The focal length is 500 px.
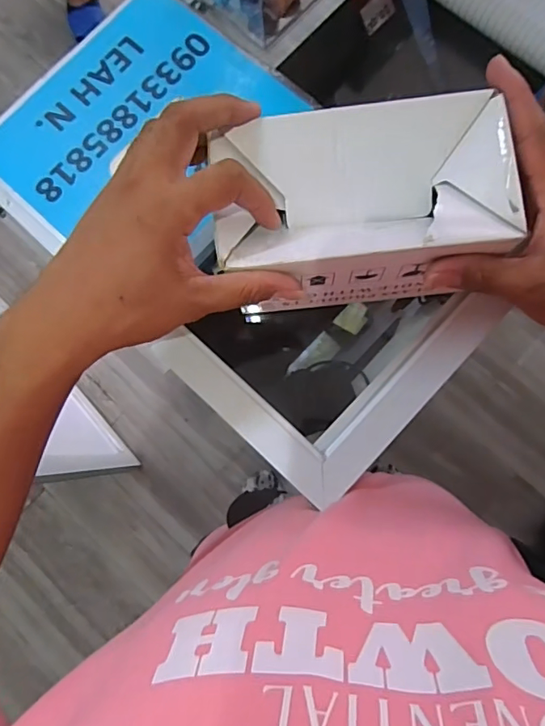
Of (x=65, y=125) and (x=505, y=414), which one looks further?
(x=505, y=414)

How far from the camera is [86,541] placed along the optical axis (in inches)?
54.54

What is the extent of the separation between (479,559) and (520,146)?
0.23 metres

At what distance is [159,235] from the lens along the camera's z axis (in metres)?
0.26

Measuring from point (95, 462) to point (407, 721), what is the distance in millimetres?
1333

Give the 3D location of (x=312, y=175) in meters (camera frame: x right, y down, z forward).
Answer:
(0.025, -0.117, 0.313)

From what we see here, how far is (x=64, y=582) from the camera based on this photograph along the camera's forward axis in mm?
1361

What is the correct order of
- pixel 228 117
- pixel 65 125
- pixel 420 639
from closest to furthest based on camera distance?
pixel 420 639 → pixel 228 117 → pixel 65 125

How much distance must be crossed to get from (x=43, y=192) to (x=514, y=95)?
1.128 feet

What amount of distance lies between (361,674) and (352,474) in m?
0.17

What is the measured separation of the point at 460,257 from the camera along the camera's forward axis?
28.8 centimetres

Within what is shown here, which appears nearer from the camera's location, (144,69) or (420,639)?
(420,639)

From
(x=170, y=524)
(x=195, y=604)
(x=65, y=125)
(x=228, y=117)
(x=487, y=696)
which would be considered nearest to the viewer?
(x=487, y=696)

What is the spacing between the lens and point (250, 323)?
1.598 ft

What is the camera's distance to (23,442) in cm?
28.6

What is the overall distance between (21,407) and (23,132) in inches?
10.42

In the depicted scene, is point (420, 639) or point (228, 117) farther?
point (228, 117)

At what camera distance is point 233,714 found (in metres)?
0.17

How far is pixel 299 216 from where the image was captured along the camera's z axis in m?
0.32

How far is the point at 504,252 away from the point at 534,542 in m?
1.34

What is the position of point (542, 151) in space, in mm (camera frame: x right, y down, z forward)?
(155, -121, 289)

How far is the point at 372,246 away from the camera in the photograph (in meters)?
0.29

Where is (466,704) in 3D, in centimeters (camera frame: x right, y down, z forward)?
(6.5, 11.5, 17.0)
